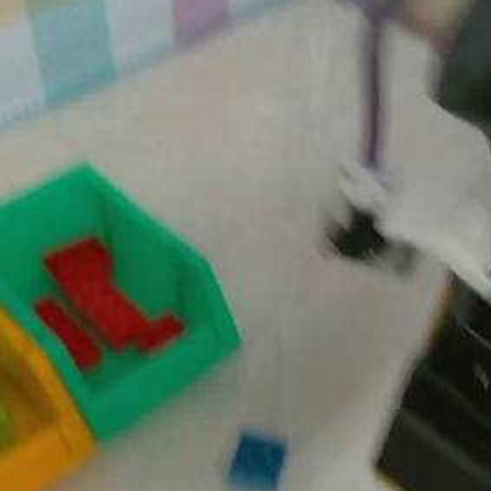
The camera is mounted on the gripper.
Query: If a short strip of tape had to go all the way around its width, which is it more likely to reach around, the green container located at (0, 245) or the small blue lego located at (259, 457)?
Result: the small blue lego
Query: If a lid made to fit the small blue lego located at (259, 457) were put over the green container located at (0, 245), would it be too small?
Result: yes
